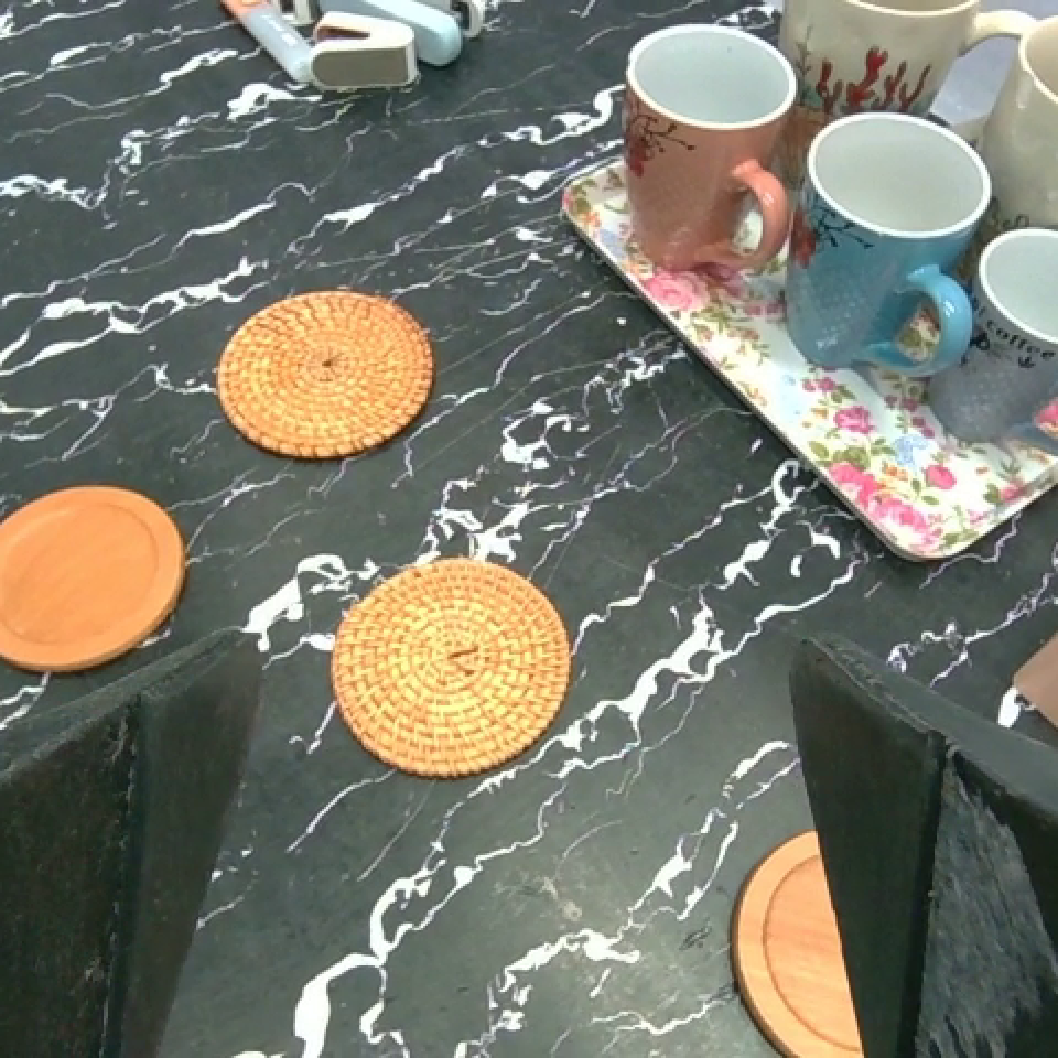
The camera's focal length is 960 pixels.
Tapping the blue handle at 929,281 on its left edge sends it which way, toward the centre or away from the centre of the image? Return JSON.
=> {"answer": "away from the centre"}
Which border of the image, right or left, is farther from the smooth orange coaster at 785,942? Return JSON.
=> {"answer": "left"}
